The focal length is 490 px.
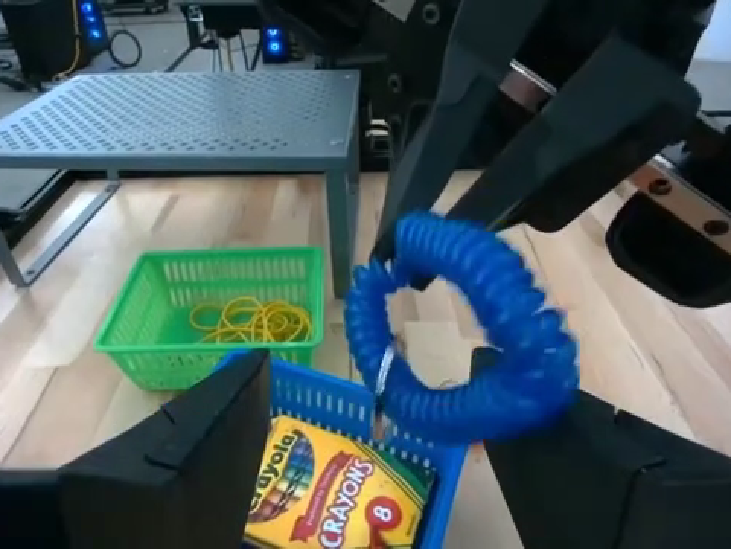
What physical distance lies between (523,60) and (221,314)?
12.63 inches

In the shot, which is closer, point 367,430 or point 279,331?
point 367,430

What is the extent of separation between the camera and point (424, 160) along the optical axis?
0.112 metres

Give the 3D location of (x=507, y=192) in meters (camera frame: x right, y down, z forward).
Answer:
(0.032, -0.019, 0.116)

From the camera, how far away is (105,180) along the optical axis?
617 millimetres

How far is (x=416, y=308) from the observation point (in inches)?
16.83

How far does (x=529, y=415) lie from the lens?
0.255ft

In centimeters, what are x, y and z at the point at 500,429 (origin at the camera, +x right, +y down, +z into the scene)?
(2.1, 2.5, 8.1)

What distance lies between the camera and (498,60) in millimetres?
124

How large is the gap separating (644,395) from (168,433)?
373 millimetres

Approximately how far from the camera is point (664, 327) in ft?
1.362

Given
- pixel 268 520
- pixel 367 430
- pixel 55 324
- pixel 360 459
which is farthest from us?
pixel 55 324

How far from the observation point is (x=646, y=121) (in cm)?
12.6

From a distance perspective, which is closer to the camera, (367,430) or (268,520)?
(268,520)

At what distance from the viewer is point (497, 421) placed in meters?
0.080

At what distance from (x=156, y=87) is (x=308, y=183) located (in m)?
0.205

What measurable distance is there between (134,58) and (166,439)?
4962mm

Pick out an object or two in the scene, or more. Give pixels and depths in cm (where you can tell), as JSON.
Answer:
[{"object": "green basket", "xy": [218, 311], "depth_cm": 41.0}, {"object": "crayon box", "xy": [332, 488], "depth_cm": 25.8}, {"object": "ring", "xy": [462, 343]}]
